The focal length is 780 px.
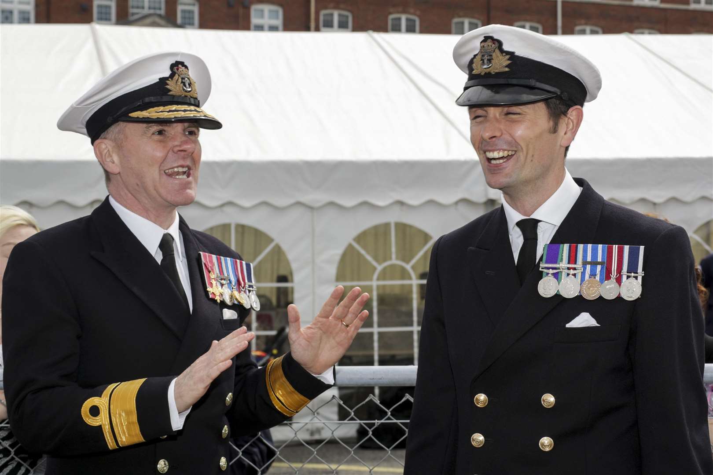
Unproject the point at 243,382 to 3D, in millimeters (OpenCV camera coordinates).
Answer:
(-348, 447, 2412)

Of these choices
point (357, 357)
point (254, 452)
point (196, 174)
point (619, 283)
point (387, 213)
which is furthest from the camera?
point (357, 357)

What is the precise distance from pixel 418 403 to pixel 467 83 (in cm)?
90

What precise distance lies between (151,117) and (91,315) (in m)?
0.58

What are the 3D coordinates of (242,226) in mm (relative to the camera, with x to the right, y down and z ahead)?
(-1116, -110, 7648)

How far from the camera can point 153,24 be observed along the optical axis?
22.9 m

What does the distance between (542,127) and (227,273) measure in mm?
1040

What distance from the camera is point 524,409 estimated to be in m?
1.93

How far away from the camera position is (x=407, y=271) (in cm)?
998

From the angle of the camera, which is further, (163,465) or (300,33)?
(300,33)

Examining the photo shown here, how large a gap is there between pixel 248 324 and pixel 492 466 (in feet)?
18.2

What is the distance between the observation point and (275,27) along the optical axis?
28281 millimetres

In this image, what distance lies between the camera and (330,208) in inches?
256

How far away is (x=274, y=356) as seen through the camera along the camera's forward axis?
683cm

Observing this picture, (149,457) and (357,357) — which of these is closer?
(149,457)

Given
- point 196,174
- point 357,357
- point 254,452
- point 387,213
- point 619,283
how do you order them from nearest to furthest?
point 619,283 → point 196,174 → point 254,452 → point 387,213 → point 357,357

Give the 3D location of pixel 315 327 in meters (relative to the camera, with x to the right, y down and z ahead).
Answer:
(-0.12, 0.26, 2.27)

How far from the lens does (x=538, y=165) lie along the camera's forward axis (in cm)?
205

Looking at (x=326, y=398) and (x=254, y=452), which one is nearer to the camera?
(x=254, y=452)

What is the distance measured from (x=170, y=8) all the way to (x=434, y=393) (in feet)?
89.5

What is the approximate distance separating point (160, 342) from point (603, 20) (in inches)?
1267

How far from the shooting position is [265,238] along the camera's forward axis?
7477mm

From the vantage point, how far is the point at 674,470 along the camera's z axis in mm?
1735
